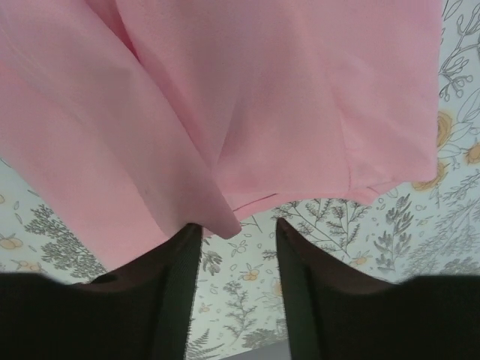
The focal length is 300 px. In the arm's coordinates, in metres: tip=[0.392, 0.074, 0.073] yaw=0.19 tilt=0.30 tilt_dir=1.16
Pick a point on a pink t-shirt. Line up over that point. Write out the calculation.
Pink t-shirt: at (155, 116)
Where the gripper would land: (237, 220)
Error right in the picture ≈ -0.034 m
Error up in the picture ≈ 0.047 m
Picture right, in the arm's axes = (cos(yaw), sin(yaw)) = (cos(0.19), sin(0.19)) = (0.982, 0.189)
Picture up, in the arm's axes = (-sin(yaw), cos(yaw)) = (-0.189, 0.982)
Move = error right × picture right + error up × picture up = -0.034 × (0.982, 0.189) + 0.047 × (-0.189, 0.982) = (-0.042, 0.040) m
Target = tip + move = (0.392, 0.074) + (-0.042, 0.040) = (0.350, 0.114) m
Length of the move = √((-0.042)² + 0.040²) = 0.058 m
Already lined up (within 0.02 m)? 0.058 ≥ 0.02, so no
